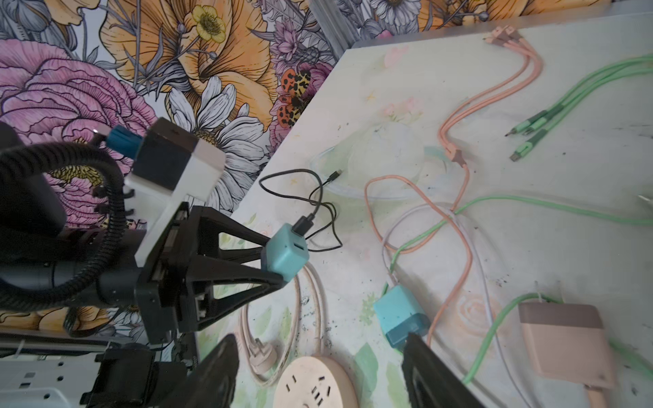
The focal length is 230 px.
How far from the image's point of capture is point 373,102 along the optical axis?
43.3 cm

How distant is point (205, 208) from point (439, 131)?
305 millimetres

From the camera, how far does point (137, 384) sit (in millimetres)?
334

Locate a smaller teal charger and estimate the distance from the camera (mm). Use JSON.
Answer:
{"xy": [401, 317], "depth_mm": 222}

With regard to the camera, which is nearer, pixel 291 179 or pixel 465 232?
pixel 465 232

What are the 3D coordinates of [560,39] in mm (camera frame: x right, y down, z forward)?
(278, -192, 265)

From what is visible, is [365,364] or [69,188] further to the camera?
[69,188]

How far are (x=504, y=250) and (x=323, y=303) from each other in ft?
0.708

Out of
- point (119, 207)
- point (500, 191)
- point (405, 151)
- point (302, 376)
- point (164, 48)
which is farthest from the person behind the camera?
point (164, 48)

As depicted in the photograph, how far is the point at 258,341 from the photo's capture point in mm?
327

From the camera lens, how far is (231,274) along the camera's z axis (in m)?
0.180

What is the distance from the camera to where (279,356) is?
32.8 centimetres

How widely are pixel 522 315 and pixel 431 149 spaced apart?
209mm

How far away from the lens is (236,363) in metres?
0.088

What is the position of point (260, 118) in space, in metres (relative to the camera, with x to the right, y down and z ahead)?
(-0.160, -0.243, 0.610)

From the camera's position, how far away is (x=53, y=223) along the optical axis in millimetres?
150

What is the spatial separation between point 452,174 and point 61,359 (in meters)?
0.565

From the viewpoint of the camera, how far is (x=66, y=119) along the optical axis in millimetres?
434
